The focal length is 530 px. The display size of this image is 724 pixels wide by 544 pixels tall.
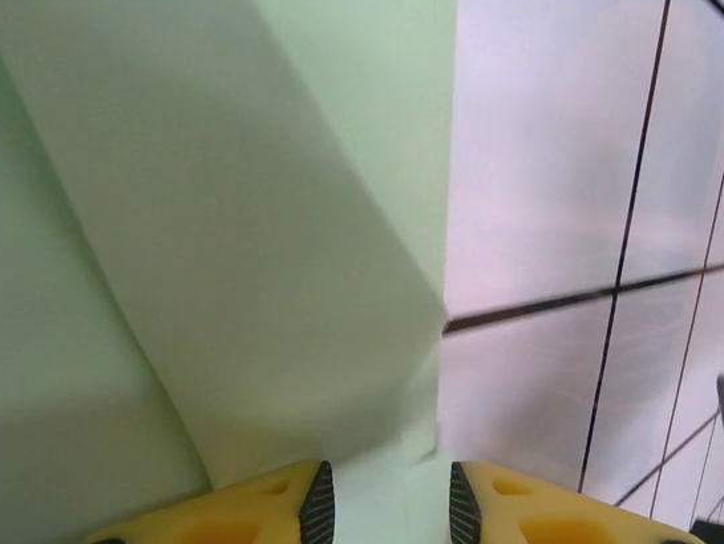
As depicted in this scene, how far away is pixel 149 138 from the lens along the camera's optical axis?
6.6cm

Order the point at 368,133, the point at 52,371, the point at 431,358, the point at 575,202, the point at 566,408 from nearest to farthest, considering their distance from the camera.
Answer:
the point at 52,371, the point at 368,133, the point at 431,358, the point at 575,202, the point at 566,408

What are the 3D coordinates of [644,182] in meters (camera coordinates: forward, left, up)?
(0.171, -0.094, 0.030)

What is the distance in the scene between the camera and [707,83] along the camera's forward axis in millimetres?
192

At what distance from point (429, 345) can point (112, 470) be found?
63 millimetres

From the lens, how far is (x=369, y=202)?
92 mm

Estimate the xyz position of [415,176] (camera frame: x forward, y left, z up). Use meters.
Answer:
(0.098, -0.010, 0.018)

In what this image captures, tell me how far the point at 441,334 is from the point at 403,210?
30 mm

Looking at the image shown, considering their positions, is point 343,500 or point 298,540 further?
point 343,500

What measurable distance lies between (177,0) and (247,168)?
0.022 metres

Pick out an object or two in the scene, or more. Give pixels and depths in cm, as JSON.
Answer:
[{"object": "paper", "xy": [226, 210], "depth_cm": 7.4}]

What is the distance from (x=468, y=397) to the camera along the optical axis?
124 millimetres

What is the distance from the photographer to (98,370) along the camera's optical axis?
0.067m

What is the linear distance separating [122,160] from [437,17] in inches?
2.39

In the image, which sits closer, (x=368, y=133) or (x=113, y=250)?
(x=113, y=250)

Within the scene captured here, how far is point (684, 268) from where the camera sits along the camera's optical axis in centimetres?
21.8

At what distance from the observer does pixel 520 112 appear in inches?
4.58

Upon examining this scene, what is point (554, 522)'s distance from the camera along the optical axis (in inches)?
2.62
